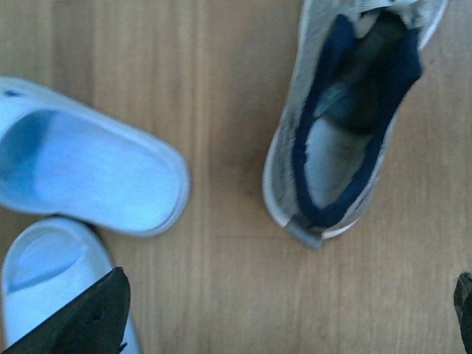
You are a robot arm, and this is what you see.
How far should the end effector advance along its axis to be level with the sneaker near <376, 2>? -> The approach depth from the fingertips to the sneaker near <376, 2> is about 6.6 inches.
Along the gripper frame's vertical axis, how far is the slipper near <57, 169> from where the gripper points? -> The gripper's vertical error to the slipper near <57, 169>, expressed in its own frame, is 3.0 inches down.
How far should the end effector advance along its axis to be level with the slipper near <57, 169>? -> The approach depth from the fingertips to the slipper near <57, 169> is about 8.8 inches.
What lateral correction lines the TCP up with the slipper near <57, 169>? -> To be in line with the slipper near <57, 169>, the fingertips should slide 6.7 inches to the left.
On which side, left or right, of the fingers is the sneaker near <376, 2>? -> The sneaker near <376, 2> is positioned to the gripper's right.
